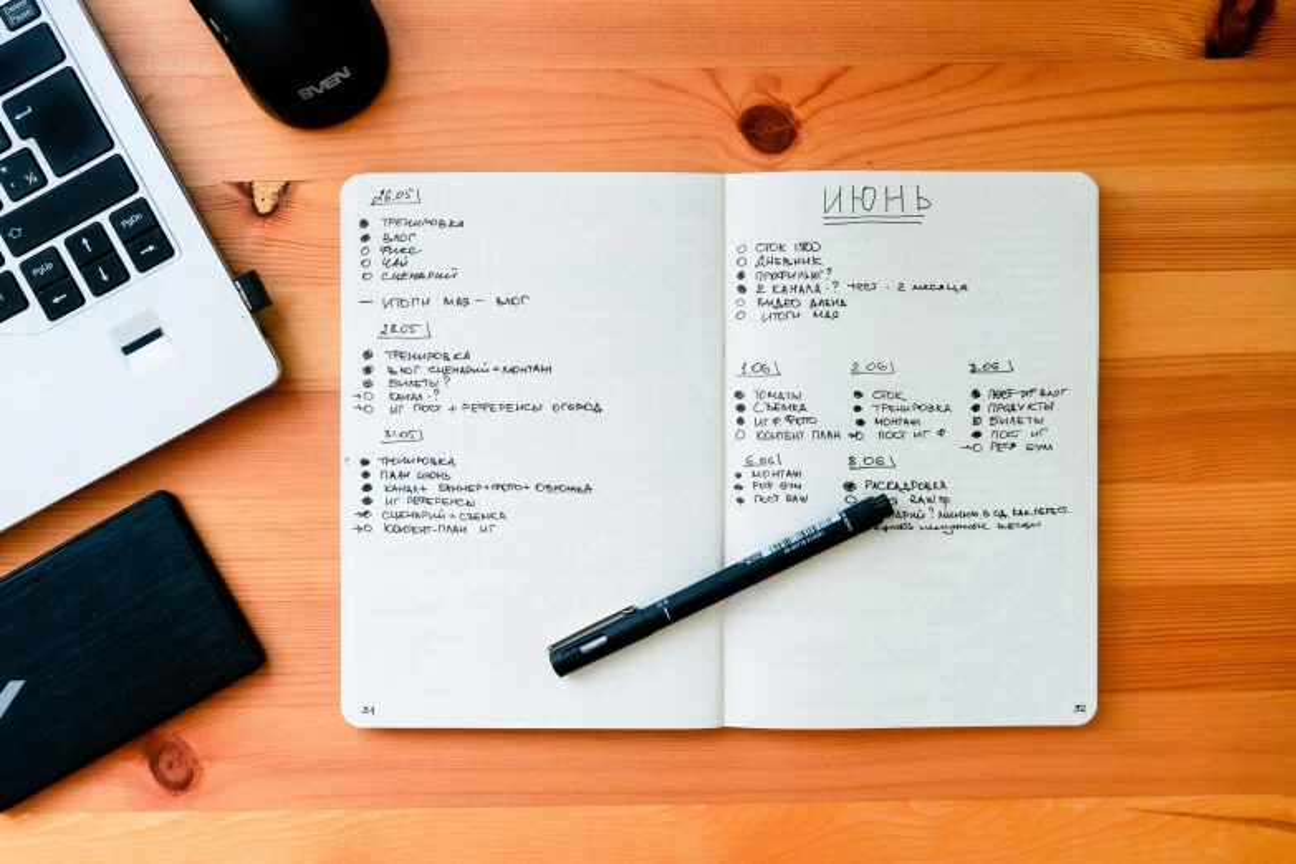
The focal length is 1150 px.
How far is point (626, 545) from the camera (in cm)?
43.7
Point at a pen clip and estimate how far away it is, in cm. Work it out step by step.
Position in the image: (593, 628)
Edges: (550, 649), (636, 606)
Span in the image = √((636 - 550)² + (649 - 606)²) = 96 px
Physical span ≈ 3.6 cm
Depth = focal length × physical span / span in the image = 1150 × 3.6 / 96 = 43.1 cm
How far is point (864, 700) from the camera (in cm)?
43.6
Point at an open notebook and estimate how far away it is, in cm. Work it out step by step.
Position in the image: (719, 444)
Edges: (348, 444), (1096, 444)
Span in the image = 1096 - 348 = 748 px
Physical span ≈ 28.5 cm
Depth = focal length × physical span / span in the image = 1150 × 28.5 / 748 = 43.8 cm
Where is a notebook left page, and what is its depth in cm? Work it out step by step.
Position in the image: (530, 442)
Edges: (515, 725), (540, 174)
Span in the image = √((540 - 515)² + (725 - 174)²) = 552 px
Physical span ≈ 21.0 cm
Depth = focal length × physical span / span in the image = 1150 × 21.0 / 552 = 43.8 cm
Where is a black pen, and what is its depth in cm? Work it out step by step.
Position in the image: (715, 588)
Edges: (550, 664), (888, 505)
Span in the image = √((888 - 550)² + (664 - 505)²) = 374 px
Physical span ≈ 13.9 cm
Depth = focal length × physical span / span in the image = 1150 × 13.9 / 374 = 42.7 cm
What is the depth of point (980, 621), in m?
0.437
